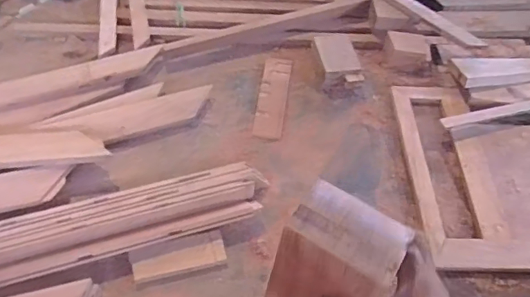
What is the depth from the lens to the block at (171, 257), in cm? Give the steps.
Opposite edges: (131, 267), (224, 245)
Physical span across the view ≈ 28.4 cm
Apparent span = sqrt((224 - 131)^2 + (267 - 245)^2) = 96 px
Focal length ≈ 510 px
Depth = focal length * physical span / apparent span = 510 * 28.4 / 96 = 150.9 cm
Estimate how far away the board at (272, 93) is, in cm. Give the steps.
Opposite edges: (279, 58), (265, 139)
Physical span across the view ≈ 30.6 cm
Apparent span = sqrt((279 - 265)^2 + (139 - 58)^2) = 82 px
Depth = focal length * physical span / apparent span = 510 * 30.6 / 82 = 190.3 cm
